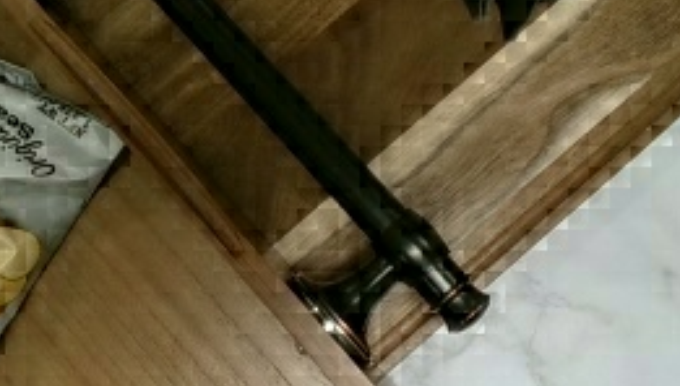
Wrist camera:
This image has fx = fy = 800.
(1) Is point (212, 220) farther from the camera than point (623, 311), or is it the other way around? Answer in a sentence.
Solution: I'd go with point (623, 311).
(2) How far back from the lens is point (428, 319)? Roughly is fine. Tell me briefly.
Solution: Approximately 423 mm.
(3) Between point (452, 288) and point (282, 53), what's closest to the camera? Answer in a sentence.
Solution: It's point (452, 288).
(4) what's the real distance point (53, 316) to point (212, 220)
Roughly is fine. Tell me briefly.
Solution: 128 mm
